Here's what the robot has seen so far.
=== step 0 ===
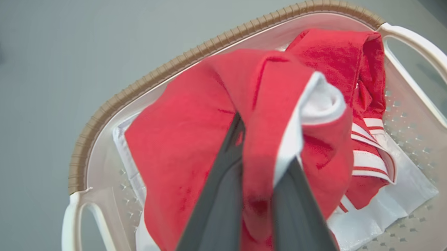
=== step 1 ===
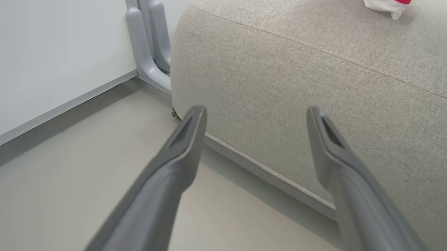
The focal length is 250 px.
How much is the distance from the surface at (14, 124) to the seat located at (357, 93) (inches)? 23.8
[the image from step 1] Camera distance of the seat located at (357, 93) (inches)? 10.7
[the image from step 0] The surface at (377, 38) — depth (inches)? 7.8
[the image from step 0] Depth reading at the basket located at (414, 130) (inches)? 8.7
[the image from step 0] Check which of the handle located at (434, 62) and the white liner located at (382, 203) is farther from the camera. white liner
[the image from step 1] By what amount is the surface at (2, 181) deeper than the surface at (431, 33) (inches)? 9.5
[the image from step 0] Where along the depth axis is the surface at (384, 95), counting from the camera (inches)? 9.3
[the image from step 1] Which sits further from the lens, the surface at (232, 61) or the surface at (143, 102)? surface at (143, 102)
